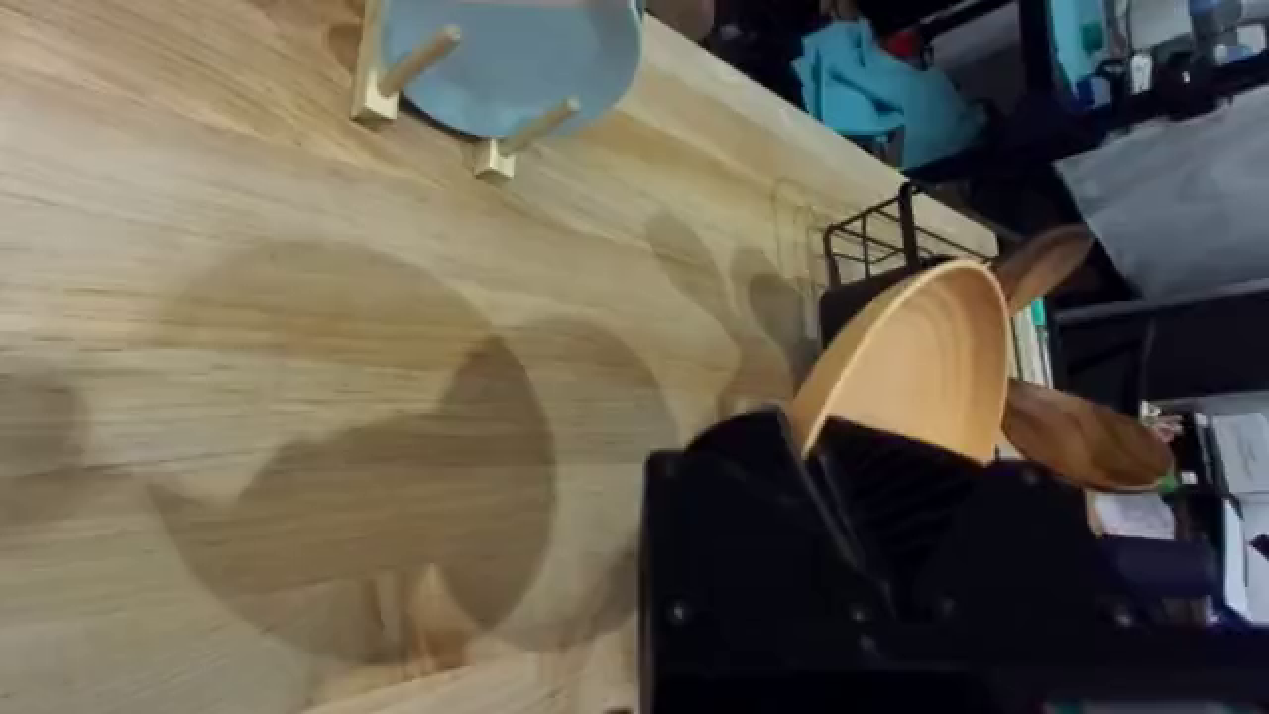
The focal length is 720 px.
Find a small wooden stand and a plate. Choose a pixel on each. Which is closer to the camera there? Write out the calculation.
Small wooden stand: at (496, 149), depth ≈ 37.1 cm
Plate: at (548, 50), depth ≈ 32.0 cm
Depths: 32.0 < 37.1
Answer: plate
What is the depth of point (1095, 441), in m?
0.414
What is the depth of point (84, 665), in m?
0.233
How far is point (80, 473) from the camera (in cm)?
24.0
